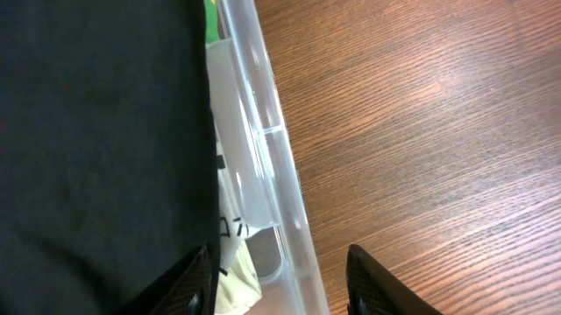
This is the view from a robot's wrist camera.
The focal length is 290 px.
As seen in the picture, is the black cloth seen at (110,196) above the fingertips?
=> Yes
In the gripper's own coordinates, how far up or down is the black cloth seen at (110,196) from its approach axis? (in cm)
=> Down: 4.9 centimeters
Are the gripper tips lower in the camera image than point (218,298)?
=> No
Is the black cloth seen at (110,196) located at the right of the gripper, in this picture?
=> No
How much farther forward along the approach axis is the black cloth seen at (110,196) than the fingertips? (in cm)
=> ~11.1 centimeters
